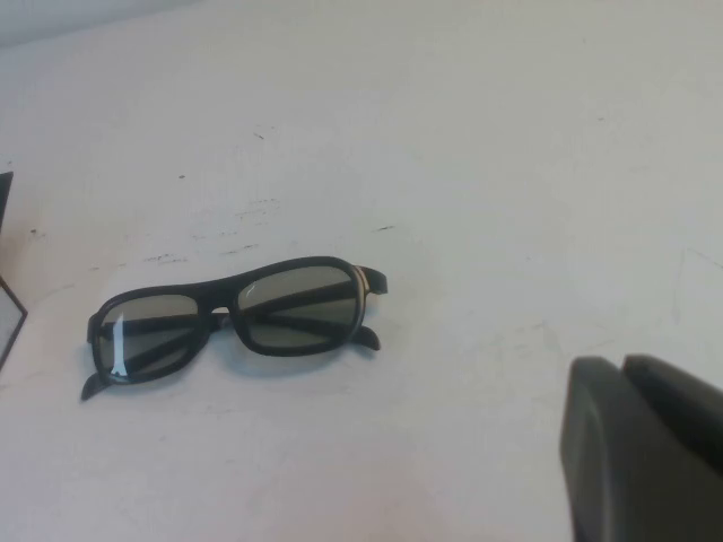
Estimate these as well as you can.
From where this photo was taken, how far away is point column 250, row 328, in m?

0.361 metres, roughly.

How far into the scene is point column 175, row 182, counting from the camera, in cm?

Roughly 54.4 centimetres from the viewpoint.

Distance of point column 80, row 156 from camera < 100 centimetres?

Yes.

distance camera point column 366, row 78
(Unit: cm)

The camera is 59.3 centimetres from point column 366, row 78.

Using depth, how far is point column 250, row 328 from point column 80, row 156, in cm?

That's roughly 35.1 centimetres.

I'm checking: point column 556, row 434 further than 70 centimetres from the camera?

No.

